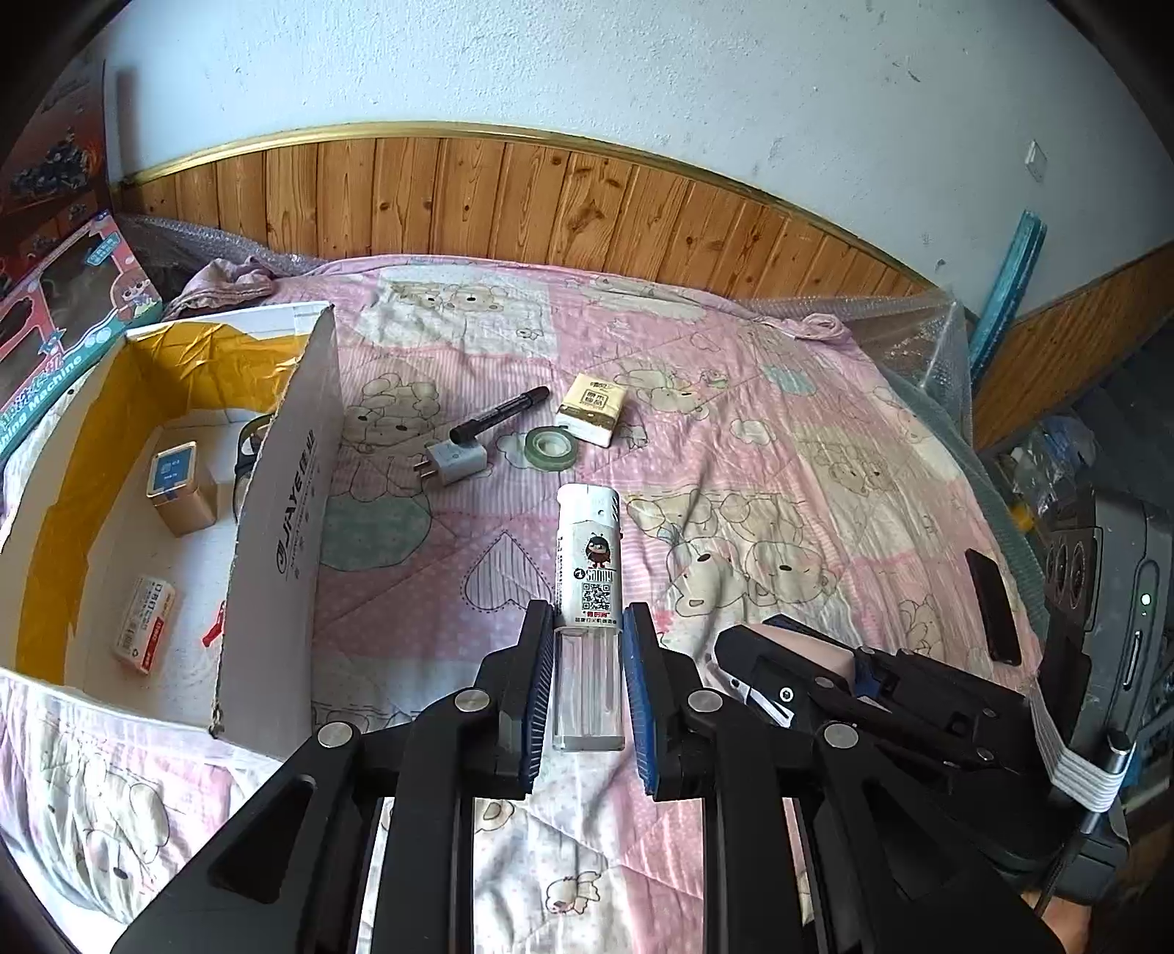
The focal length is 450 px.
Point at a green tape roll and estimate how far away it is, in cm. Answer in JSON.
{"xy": [552, 448], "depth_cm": 39.7}
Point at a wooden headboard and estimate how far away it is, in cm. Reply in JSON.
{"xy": [511, 194], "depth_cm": 53.3}
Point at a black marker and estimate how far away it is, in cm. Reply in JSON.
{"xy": [536, 395], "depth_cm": 42.8}
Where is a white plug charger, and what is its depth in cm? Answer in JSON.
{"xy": [450, 461], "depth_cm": 34.3}
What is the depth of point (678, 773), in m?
0.066
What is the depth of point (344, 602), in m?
0.268
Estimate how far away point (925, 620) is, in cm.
35.2
